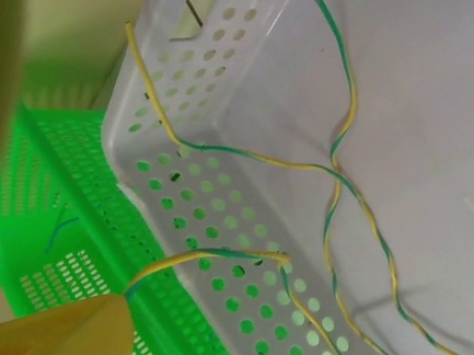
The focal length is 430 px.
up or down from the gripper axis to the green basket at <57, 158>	down
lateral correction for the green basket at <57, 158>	left
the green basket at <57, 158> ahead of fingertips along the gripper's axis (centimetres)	19.3
